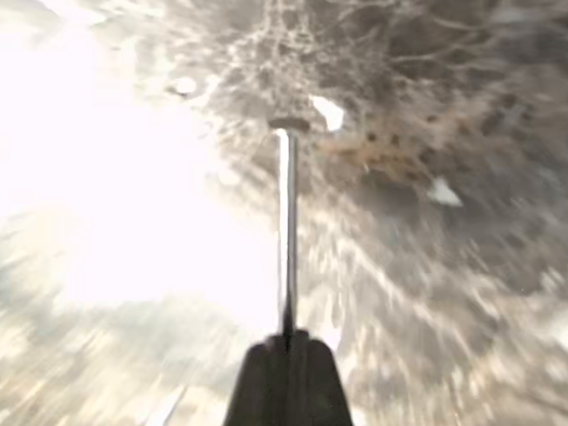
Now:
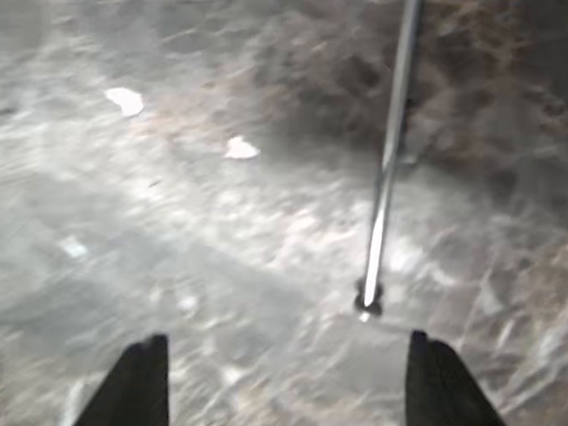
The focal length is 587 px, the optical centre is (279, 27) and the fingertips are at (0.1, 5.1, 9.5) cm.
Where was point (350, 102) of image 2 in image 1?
out of view
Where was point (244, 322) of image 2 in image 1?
[385, 365]
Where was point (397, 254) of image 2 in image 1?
out of view
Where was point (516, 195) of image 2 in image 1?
out of view
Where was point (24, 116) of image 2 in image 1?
[200, 102]
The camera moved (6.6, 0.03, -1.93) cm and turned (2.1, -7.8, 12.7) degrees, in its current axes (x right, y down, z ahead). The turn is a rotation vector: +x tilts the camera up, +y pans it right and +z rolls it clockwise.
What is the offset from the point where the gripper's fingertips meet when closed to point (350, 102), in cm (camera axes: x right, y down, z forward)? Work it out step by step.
Same point in image 1: out of view, so can't triangulate
Depth ≈ 12.9 cm
Right of the camera ≈ 1.6 cm
Down from the camera ≈ 1.5 cm
Offset = (right, down, depth) - fingertips = (1.6, 1.5, 12.9) - (0.1, 5.1, 9.5) = (1.5, -3.6, 3.4) cm
Is that point where the fingertips would close? no
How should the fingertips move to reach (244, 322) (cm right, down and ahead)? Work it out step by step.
Same point in image 1: (385, 365)
Lens distortion: small
With the camera's turn undone = (385, 365) rotated by (-2.1, 7.8, -12.7) degrees = (553, 367)
Disparity in x = 553 - 244 = 309 px
Pixels from centre = 553 - 279 = 274 px
Depth = (focal length × move right - pixels from centre × move ahead) / disparity = (587 × 6.6 - 274 × (-1.93)) / 309 = (3874.2 - (-528.82)) / 309 = 4403.02 / 309 = 14.2 cm
Right of the camera ≈ -0.8 cm
Down from the camera ≈ 6.6 cm
Offset = (right, down, depth) - fingertips = (-0.8, 6.6, 14.2) - (0.1, 5.1, 9.5) = (-0.9, 1.5, 4.7) cm
Is that point where the fingertips would close? no
